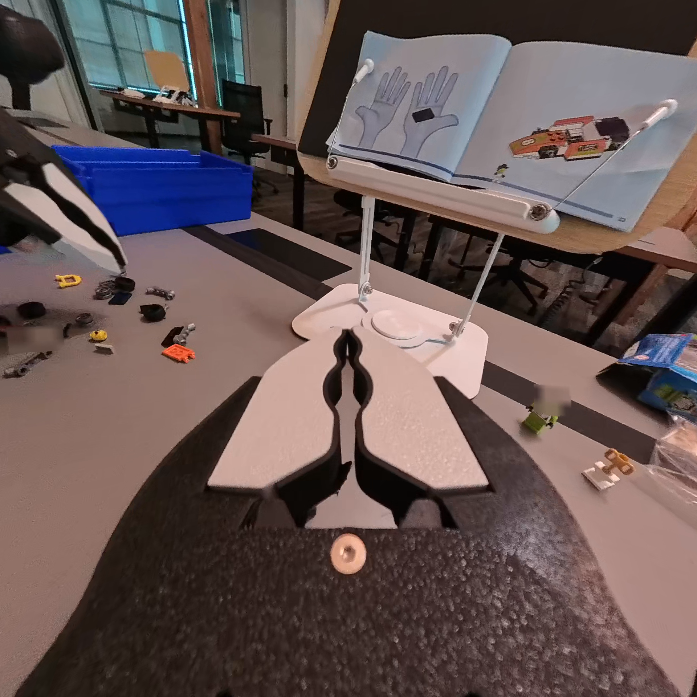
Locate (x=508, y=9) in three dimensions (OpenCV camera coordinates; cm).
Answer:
(12.2, -25.8, 22.2)

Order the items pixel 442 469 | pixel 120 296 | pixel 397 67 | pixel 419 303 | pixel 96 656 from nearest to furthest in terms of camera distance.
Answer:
pixel 96 656
pixel 442 469
pixel 397 67
pixel 120 296
pixel 419 303

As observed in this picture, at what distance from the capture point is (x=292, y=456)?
7.0 cm

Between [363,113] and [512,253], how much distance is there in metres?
1.894

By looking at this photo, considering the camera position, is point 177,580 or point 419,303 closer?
point 177,580

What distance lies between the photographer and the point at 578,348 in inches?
15.78

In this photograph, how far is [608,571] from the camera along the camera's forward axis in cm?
18.9

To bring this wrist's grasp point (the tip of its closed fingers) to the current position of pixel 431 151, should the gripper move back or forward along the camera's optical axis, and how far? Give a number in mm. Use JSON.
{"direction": "forward", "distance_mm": 103}

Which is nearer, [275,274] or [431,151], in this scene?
[431,151]

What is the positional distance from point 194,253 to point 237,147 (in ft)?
12.730

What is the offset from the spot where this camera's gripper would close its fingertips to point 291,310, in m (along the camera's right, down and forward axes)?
(-0.076, -0.041, 0.243)

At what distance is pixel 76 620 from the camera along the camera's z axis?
46 millimetres

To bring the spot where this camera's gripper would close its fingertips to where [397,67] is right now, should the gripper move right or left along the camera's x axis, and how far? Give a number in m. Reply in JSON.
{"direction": "right", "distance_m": 0.044}

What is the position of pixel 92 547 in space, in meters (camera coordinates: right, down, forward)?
(-0.144, 0.112, 0.165)

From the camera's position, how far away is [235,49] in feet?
15.268

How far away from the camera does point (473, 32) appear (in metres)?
0.234

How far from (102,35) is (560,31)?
7389mm

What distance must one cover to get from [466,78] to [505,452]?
0.295 m

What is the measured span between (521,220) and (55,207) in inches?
14.74

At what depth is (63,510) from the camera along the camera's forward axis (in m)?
0.177

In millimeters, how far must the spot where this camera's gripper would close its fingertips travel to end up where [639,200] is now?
225

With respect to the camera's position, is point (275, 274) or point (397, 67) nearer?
point (397, 67)

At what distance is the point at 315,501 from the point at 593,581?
0.056 metres

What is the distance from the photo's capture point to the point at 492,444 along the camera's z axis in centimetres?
7.3

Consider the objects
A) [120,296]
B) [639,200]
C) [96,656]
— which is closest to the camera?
[96,656]

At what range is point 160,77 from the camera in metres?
2.491

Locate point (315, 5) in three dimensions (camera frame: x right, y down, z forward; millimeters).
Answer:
(-442, -4569, 3892)
